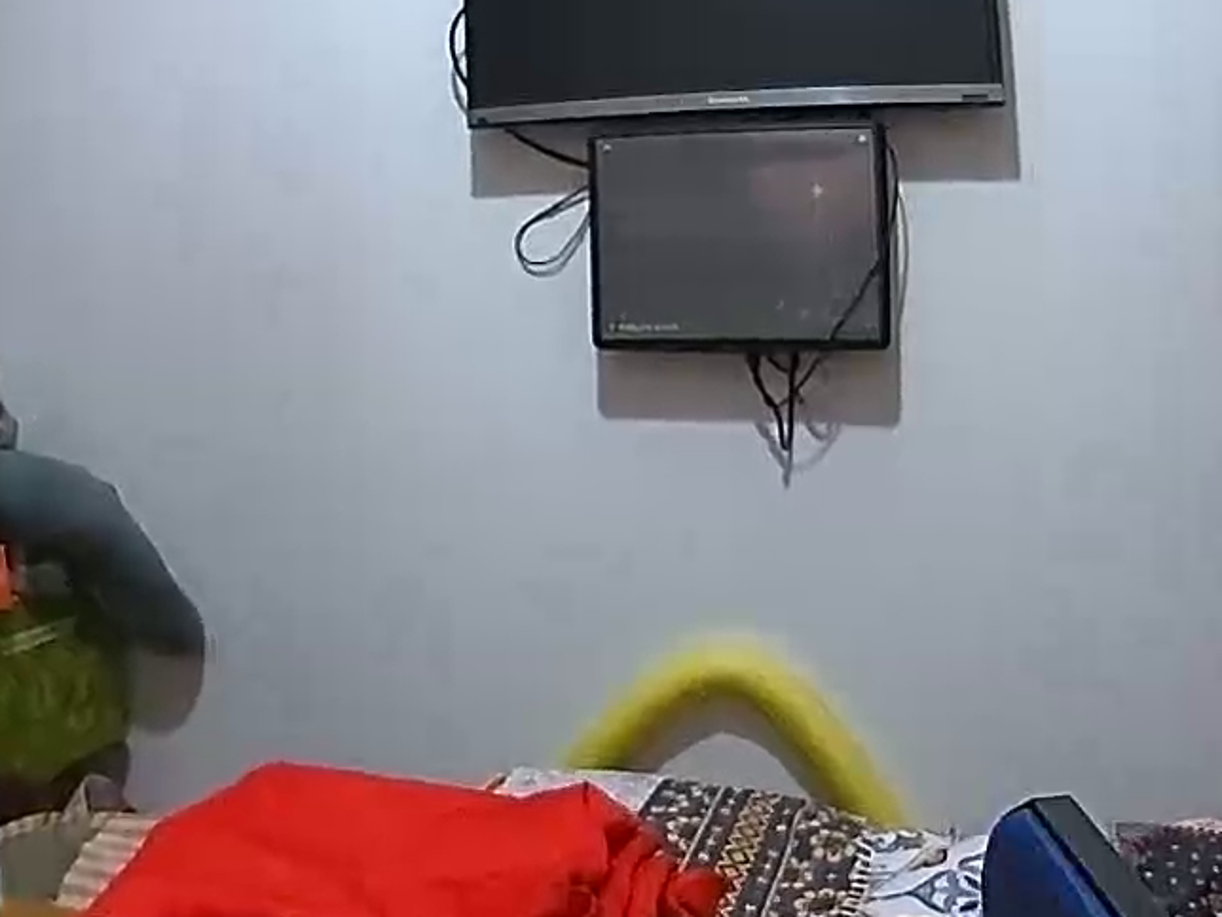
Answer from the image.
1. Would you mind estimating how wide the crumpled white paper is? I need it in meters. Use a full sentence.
I'd need a view that shows the crumpled white paper, and this one doesn't.
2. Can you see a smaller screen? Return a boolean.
true
